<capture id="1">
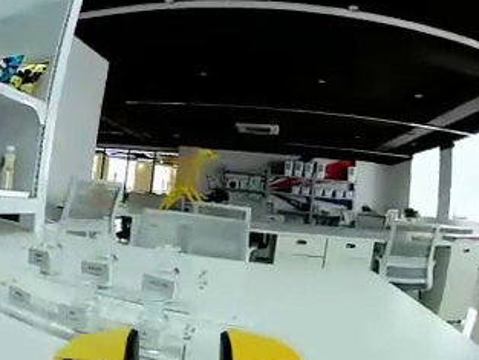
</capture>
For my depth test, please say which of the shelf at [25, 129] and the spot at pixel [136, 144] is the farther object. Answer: The spot at pixel [136, 144] is more distant.
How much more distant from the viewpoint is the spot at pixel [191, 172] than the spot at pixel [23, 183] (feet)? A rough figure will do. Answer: Estimated 5 feet.
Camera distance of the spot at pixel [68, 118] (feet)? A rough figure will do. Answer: I'd say 10 feet.
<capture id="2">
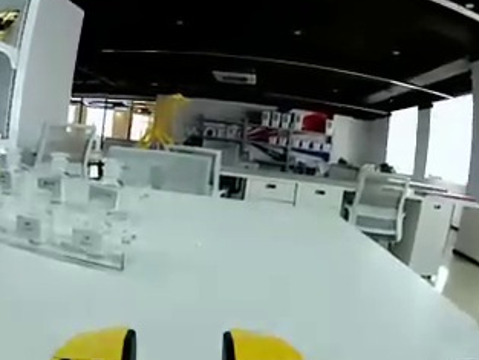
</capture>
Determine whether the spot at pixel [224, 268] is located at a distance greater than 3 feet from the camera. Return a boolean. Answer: false
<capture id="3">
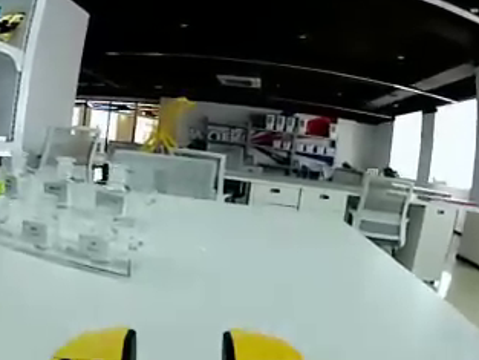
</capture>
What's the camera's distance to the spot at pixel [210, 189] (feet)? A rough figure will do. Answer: It's roughly 4 feet from the lens.
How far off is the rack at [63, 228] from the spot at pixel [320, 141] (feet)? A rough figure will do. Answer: roughly 18 feet
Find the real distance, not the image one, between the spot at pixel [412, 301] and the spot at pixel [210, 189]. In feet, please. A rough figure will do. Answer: That's roughly 3 feet.
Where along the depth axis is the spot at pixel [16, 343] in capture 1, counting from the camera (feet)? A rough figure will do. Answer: Looks like 1 foot.
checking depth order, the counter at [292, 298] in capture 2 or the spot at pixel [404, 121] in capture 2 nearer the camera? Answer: The closer one is the counter at [292, 298] in capture 2.
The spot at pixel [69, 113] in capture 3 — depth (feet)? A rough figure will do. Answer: It's roughly 11 feet from the lens.
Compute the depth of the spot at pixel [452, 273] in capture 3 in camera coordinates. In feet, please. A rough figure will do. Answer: Its depth is about 9 feet.
